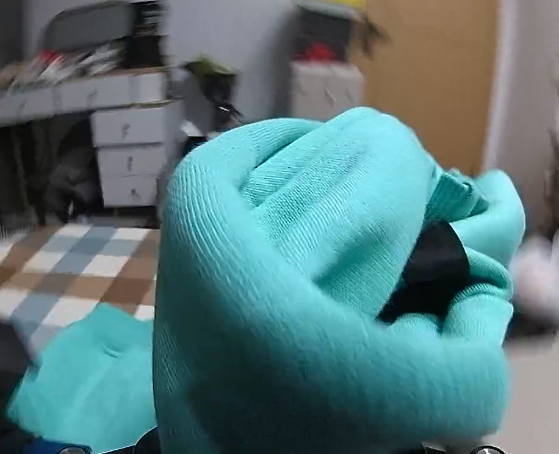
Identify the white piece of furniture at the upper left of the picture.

It is a white desk or dresser with drawers and clutter on top.

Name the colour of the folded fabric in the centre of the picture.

Teal green

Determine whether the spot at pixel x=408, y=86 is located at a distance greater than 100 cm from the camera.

yes

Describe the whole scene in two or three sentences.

A bunched-up piece of teal fabric fills the middle of the view, close to the camera. Behind it is a blurry room with a checked cloth surface on the left, white drawers and a cluttered desk. A tan door-like panel stands at the back right.

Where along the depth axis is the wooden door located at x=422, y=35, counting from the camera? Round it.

Somewhere near 174 cm.

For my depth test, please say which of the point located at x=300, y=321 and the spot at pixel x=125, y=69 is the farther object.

The spot at pixel x=125, y=69 is deeper.

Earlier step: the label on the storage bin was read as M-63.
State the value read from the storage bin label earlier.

The storage bin label was read as M-63.

